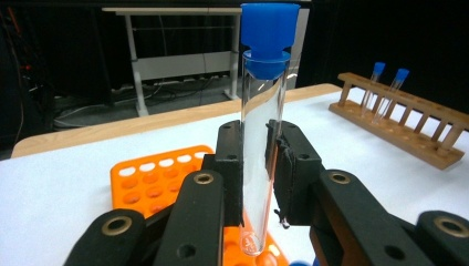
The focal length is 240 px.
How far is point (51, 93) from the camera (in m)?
1.708
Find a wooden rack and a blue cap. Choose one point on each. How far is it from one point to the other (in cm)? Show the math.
Wooden rack: pixel (435, 152), depth ≈ 40.6 cm
Blue cap: pixel (403, 72), depth ≈ 41.6 cm
Gap across the image ≈ 14.6 cm
Depth gap = 41.6 − 40.6 = 1.0 cm
Total distance = √(gap across the image² + depth gap²) = √(14.6² + 1.0²) = 14.6 cm
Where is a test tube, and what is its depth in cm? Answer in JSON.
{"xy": [379, 64], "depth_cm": 44.6}
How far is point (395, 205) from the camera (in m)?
0.317
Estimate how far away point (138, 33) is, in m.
1.755
